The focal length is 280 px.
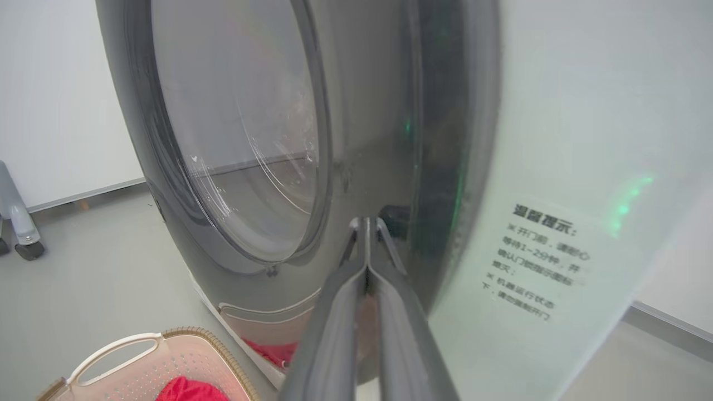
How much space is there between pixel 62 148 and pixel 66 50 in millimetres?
285

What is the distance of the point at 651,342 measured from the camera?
599 millimetres

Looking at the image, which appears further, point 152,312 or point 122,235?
point 122,235

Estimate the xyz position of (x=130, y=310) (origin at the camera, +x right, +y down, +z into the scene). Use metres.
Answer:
(-0.526, 0.205, 0.626)

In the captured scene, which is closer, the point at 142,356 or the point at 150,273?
the point at 142,356

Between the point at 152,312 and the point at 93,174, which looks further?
the point at 93,174

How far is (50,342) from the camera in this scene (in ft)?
1.747

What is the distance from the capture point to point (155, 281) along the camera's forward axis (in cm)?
71.6

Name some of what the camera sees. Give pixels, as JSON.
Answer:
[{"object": "big white front-loading washing machine", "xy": [557, 139]}]

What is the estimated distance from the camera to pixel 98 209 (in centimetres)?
104.6

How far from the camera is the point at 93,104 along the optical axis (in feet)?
2.686

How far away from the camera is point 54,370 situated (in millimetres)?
479

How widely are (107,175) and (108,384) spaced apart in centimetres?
84.7

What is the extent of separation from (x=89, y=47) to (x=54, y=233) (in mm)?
614

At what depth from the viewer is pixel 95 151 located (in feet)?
2.821

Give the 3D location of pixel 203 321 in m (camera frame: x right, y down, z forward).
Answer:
(-0.337, 0.218, 0.601)

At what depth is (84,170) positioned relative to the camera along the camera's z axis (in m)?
0.853

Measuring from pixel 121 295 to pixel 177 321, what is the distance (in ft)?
0.655
